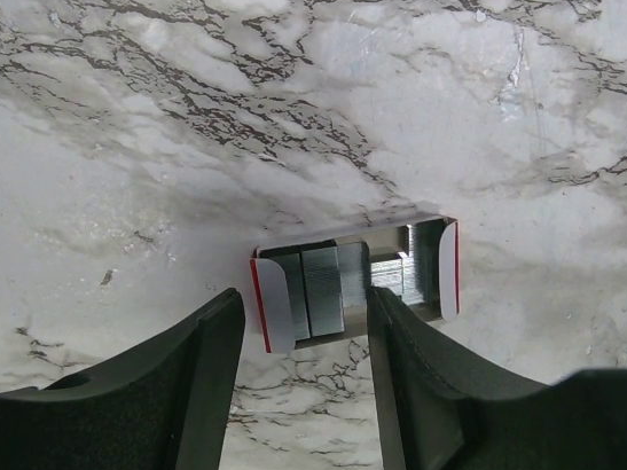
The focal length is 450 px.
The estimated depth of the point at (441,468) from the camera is 59 millimetres.
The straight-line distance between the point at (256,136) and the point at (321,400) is 110 millimetres.
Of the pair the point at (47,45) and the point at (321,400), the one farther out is the point at (321,400).
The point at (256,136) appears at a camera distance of 146 millimetres.
